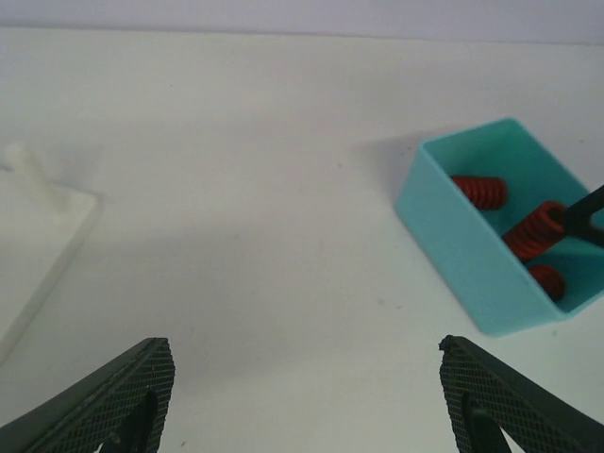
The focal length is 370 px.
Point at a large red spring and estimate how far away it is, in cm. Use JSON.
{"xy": [540, 230], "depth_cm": 26.0}
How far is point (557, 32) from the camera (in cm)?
52.5
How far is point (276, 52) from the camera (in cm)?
40.3
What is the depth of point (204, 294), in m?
0.246
